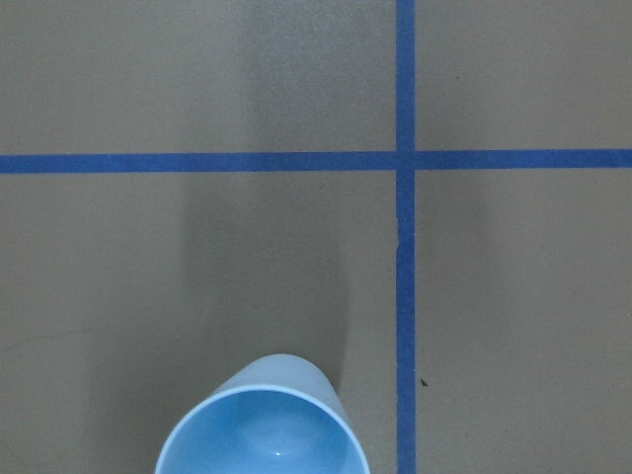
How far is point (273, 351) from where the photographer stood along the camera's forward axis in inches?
9.58

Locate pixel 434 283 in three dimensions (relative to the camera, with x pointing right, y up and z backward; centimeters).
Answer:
(6.3, -2.6, -24.3)

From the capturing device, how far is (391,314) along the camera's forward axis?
24.3 centimetres

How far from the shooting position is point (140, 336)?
24.3 cm

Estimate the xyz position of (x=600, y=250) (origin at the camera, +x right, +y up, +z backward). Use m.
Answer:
(0.151, -0.008, -0.242)

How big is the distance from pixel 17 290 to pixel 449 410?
0.240 meters

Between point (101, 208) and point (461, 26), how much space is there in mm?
215

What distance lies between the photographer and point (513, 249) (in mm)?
242

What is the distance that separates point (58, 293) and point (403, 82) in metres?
0.216

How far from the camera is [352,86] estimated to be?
9.51 inches

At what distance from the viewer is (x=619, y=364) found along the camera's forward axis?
24.2 centimetres

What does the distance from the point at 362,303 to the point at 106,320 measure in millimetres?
137

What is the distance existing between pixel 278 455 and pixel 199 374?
0.060 metres

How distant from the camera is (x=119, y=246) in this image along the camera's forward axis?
0.797ft

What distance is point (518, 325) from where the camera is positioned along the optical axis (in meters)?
0.243

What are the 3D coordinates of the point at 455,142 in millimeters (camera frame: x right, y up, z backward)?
(74, 49, -242)

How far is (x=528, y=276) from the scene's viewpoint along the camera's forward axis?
24.2 centimetres

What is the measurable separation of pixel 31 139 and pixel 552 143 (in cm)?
27.8
